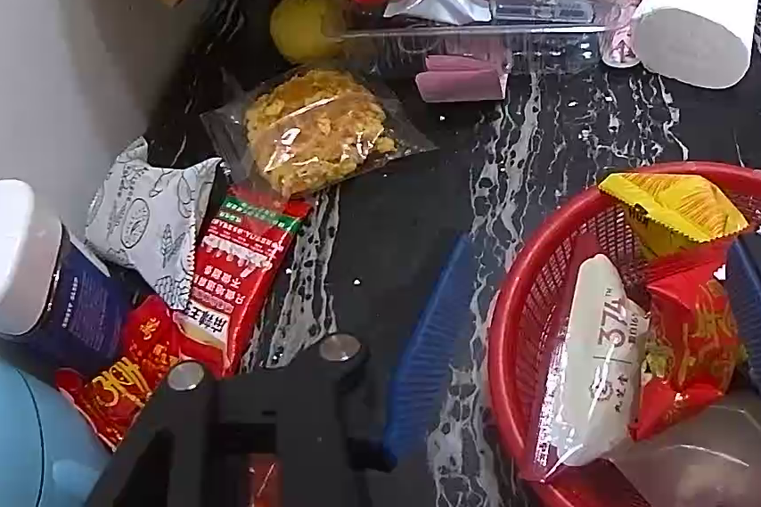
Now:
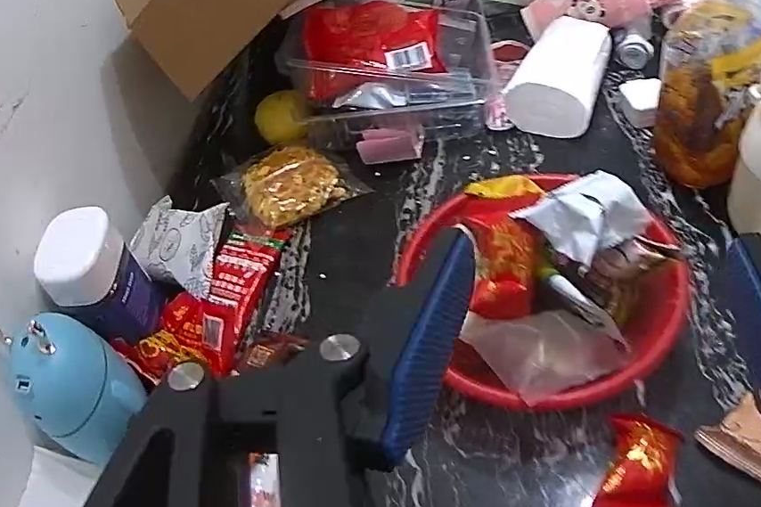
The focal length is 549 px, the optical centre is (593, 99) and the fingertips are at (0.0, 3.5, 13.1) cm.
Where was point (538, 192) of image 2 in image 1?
[750, 225]
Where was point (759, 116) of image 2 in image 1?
out of view
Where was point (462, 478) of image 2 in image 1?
out of view
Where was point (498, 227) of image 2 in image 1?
[702, 303]
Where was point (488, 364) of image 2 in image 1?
[632, 488]
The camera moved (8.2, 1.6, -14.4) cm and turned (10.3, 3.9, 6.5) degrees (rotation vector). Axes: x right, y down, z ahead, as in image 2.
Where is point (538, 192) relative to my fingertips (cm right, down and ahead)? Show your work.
Match in image 1: (750, 225)
Lens distortion: small
With the camera's turn undone = (750, 225) rotated by (-10.3, -3.9, -6.5) degrees = (737, 313)
Disparity in x = 737 − 538 = 199 px
Pixels from centre = 737 − 593 = 144 px
Depth = (focal length × move right − pixels from centre × move ahead) ÷ disparity = (549 × 8.2 − 144 × (-14.4)) ÷ 199 = (4501.8 − (-2073.6)) ÷ 199 = 6575.4 ÷ 199 = 33.0 cm
Right of the camera = (x − centre x) × depth ÷ focal length = (538 − 593) × 33.0 ÷ 549 = -3.3 cm
Down from the camera = (y − centre y) × depth ÷ focal length = (192 − 99) × 33.0 ÷ 549 = 5.6 cm
Offset = (right, down, depth) − fingertips = (-3.3, 5.6, 33.0) − (0.0, 3.5, 13.1) = (-3.3, 2.1, 19.9) cm
Between the fingers? no
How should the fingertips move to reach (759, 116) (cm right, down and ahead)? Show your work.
Match in image 1: out of view, so can't triangulate
Estimated depth ≈ 37.1 cm
Right of the camera ≈ 11.6 cm
Down from the camera ≈ 1.2 cm
Offset = (right, down, depth) − fingertips = (11.6, 1.2, 37.1) − (0.0, 3.5, 13.1) = (11.6, -2.3, 24.0) cm
Between the fingers? no
